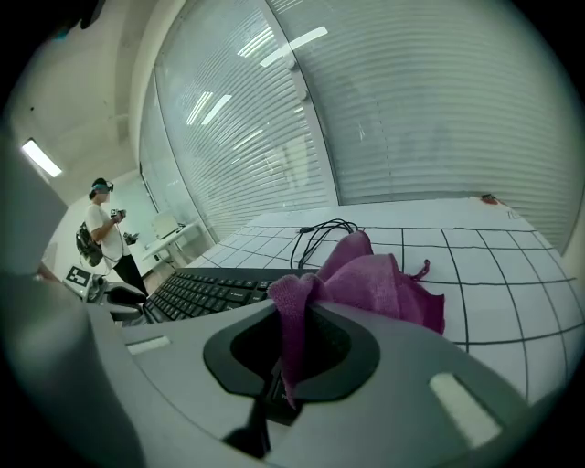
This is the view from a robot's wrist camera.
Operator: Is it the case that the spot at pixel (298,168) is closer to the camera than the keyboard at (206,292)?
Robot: Nope.
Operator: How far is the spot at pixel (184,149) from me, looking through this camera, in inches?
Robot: Roughly 28.8 inches.
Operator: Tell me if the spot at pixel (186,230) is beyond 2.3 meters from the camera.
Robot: Nope.
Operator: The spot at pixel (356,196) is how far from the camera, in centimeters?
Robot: Roughly 38.5 centimeters.
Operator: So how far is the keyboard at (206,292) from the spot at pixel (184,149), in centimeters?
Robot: Roughly 105.0 centimeters.
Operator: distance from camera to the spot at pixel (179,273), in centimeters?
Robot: Roughly 26.2 centimeters.
